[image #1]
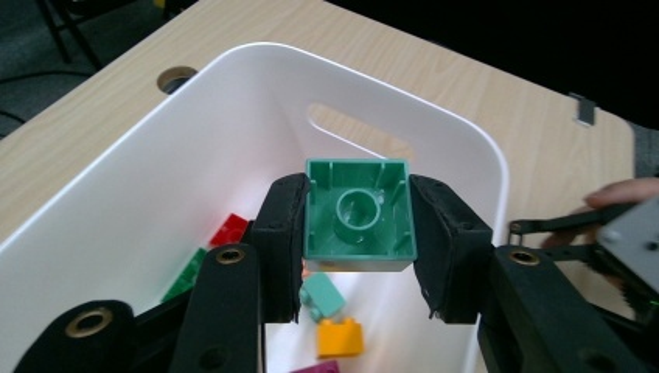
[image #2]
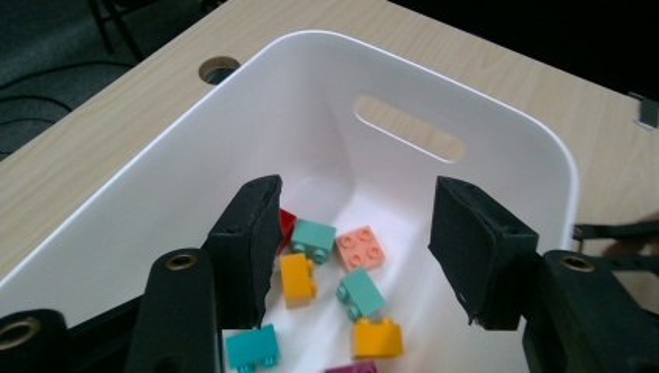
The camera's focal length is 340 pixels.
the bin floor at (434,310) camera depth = 263 mm
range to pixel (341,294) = 245 mm
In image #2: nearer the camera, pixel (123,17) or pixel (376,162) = Pixel (376,162)
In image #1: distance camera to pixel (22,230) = 137 mm
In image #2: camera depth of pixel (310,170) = 309 mm
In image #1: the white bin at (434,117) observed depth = 203 mm
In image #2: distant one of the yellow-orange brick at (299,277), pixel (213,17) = Pixel (213,17)
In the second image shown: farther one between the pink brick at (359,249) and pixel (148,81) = Pixel (148,81)
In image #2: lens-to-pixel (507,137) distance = 194 mm
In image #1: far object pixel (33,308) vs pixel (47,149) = Pixel (47,149)
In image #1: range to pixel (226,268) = 65 mm
